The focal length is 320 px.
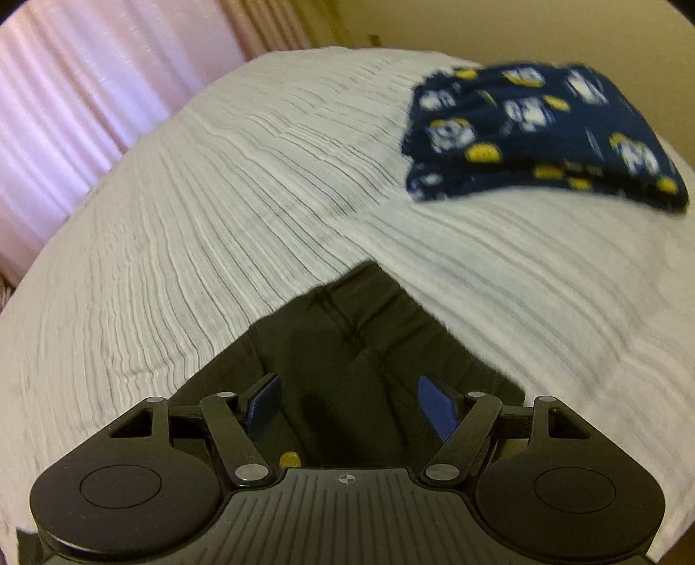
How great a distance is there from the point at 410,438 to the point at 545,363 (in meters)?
0.102

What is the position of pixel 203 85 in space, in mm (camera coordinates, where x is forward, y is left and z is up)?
(1243, 715, 1101)

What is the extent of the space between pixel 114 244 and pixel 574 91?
2.580 ft

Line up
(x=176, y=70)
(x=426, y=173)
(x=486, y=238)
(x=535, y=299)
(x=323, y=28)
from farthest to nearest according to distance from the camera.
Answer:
(x=323, y=28) > (x=176, y=70) > (x=426, y=173) > (x=486, y=238) > (x=535, y=299)

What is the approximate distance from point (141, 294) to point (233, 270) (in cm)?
17.1

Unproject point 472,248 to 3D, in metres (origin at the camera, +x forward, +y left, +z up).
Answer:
(0.247, -0.102, 0.046)

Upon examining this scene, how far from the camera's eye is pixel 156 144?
2.506 feet

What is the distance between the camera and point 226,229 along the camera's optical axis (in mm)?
394

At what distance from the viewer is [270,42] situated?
124.9cm

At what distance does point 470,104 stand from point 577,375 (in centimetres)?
28.5

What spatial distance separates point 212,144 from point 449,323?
0.605 metres

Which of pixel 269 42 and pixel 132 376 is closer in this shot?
pixel 132 376

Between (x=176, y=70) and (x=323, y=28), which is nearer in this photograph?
(x=176, y=70)

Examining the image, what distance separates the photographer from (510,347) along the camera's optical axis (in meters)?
0.199

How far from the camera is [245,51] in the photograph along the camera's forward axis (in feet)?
4.005

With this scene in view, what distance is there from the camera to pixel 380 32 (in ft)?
4.244

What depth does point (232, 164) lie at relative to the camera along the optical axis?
0.488 meters

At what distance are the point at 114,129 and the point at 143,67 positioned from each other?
1.109 ft

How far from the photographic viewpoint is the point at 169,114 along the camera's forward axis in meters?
1.244

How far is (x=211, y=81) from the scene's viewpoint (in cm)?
124.8

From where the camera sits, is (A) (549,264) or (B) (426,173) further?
(B) (426,173)

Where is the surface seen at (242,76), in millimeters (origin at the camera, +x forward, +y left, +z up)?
(826, 337, 740)

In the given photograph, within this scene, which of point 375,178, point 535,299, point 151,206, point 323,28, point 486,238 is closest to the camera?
point 535,299
